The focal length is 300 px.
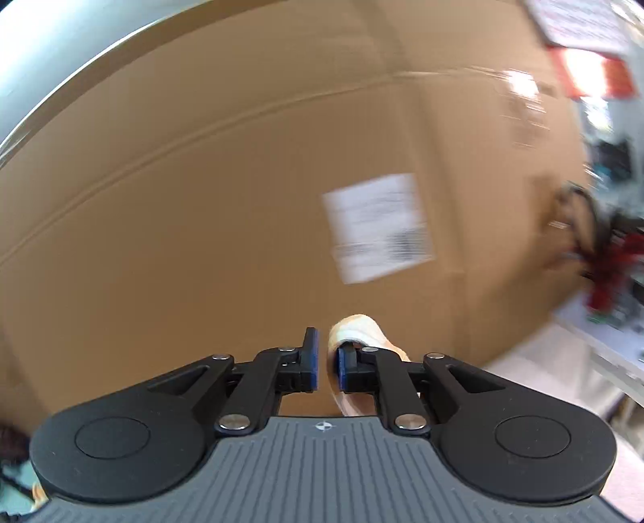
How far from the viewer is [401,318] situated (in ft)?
1.05

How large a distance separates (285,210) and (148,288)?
0.17 m

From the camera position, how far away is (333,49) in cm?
24.7

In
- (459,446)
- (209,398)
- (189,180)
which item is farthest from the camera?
(189,180)

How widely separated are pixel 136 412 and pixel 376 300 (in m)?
0.28

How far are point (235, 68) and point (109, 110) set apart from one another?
155 mm

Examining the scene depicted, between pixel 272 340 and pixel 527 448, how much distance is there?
29.6 centimetres

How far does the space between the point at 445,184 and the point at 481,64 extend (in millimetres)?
167

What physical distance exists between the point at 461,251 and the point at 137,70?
0.42m

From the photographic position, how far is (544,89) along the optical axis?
0.28 meters

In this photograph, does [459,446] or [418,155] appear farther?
[418,155]

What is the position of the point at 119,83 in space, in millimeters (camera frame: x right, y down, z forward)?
(-232, -200, 235)

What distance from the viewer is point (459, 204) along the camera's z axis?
0.29 meters

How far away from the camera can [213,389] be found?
0.07 meters

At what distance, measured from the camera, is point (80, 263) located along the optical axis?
27.0 centimetres

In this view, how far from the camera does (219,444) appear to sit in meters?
0.05

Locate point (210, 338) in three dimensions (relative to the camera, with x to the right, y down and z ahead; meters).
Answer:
(-0.127, 0.088, 0.309)

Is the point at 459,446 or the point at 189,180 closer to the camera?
the point at 459,446

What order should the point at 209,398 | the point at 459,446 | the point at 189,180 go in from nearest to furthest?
the point at 459,446 < the point at 209,398 < the point at 189,180

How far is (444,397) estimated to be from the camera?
6.7cm

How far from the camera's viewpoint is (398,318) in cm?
32.1

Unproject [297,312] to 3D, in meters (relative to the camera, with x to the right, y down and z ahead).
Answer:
(-0.028, 0.054, 0.307)

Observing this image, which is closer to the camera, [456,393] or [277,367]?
[456,393]
